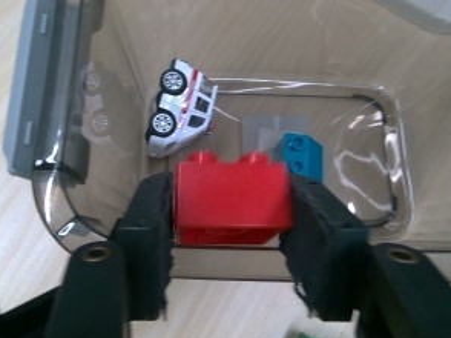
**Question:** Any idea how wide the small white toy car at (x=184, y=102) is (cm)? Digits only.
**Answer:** 3.8

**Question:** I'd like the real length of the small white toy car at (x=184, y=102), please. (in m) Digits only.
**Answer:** 0.056

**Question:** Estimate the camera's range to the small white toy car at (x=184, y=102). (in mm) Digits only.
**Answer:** 212

